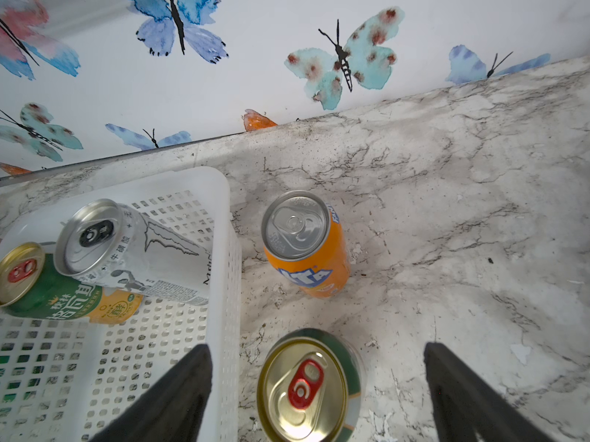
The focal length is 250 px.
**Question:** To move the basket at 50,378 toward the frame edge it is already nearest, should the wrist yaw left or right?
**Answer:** right

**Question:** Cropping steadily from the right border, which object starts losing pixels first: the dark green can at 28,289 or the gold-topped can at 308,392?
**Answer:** the gold-topped can

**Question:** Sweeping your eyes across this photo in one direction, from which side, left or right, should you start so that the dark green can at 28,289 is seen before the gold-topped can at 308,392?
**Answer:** left

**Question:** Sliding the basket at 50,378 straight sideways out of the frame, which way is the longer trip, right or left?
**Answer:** right

